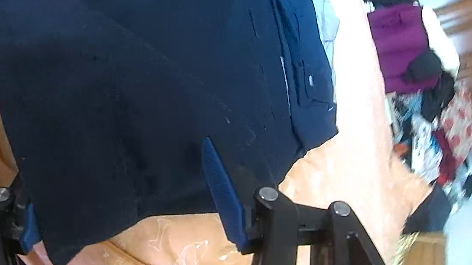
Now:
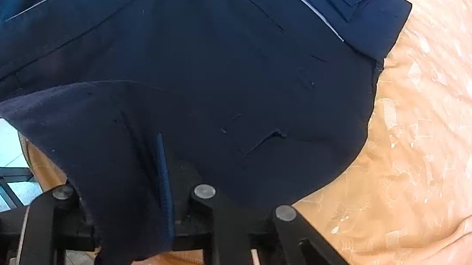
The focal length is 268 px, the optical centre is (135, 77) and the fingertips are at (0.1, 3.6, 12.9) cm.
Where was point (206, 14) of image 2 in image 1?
[223, 14]
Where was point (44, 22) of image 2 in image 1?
out of view
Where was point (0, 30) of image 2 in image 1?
out of view
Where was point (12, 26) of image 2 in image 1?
out of view
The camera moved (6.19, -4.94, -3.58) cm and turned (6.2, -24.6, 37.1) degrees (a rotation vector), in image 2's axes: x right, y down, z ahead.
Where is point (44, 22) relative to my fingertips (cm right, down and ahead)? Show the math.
Same point in image 1: out of view, so can't triangulate
Estimated depth ≈ 24.1 cm
Right of the camera ≈ -8.7 cm
Down from the camera ≈ -5.3 cm
From the fingertips = (right, down, depth) - fingertips = (-8.7, -5.3, 24.1) - (0.1, 3.6, 12.9) = (-8.8, -8.9, 11.2) cm
Would the fingertips close on that exact spot? no
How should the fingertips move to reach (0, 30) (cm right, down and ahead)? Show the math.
Same point in image 1: out of view, so can't triangulate
Estimated depth ≈ 23.4 cm
Right of the camera ≈ -13.2 cm
Down from the camera ≈ -4.7 cm
From the fingertips = (right, down, depth) - fingertips = (-13.2, -4.7, 23.4) - (0.1, 3.6, 12.9) = (-13.3, -8.3, 10.5) cm
Would the fingertips close on that exact spot? no
